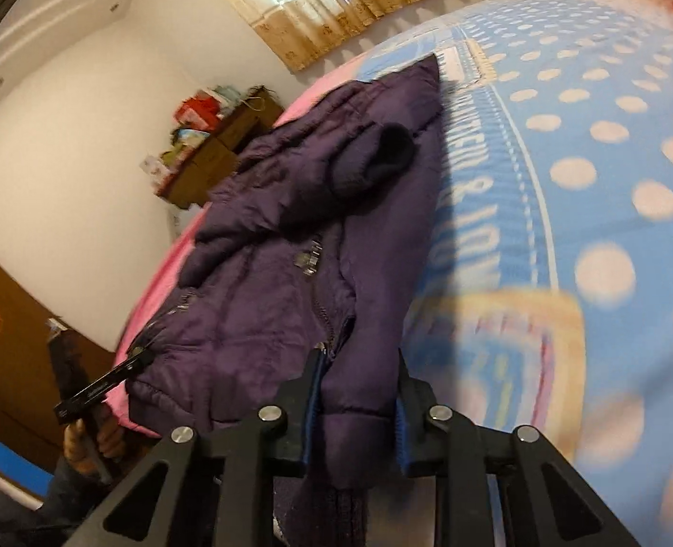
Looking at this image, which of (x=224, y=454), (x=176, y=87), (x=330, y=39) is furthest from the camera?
(x=176, y=87)

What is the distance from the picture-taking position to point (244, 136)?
201.1 centimetres

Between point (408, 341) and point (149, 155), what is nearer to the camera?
point (408, 341)

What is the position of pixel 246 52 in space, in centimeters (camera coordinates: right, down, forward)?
(-79.4, -188.7, 190.0)

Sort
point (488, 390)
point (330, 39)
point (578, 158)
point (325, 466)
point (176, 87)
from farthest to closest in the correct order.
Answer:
point (176, 87), point (330, 39), point (578, 158), point (488, 390), point (325, 466)

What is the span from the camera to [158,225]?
1926mm

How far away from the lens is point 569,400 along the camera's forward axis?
0.277 feet

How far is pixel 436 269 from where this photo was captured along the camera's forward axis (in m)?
0.172

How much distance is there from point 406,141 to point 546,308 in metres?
0.160

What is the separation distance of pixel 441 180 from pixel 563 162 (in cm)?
10.0

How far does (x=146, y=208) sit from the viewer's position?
6.065 ft

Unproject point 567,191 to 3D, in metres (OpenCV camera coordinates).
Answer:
(0.142, -0.052, 0.136)

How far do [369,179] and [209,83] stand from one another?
2.956 meters

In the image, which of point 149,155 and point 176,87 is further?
point 176,87

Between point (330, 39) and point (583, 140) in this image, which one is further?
point (330, 39)

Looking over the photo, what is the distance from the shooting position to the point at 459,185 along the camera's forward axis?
0.205 meters

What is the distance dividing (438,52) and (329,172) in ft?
1.635

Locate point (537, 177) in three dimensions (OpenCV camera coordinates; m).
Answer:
(0.135, -0.066, 0.157)

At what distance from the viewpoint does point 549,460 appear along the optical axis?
0.161ft

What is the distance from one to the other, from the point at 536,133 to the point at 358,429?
24.3cm

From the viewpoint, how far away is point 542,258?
0.423 ft

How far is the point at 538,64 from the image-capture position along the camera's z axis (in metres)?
0.224

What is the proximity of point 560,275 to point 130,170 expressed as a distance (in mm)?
2492
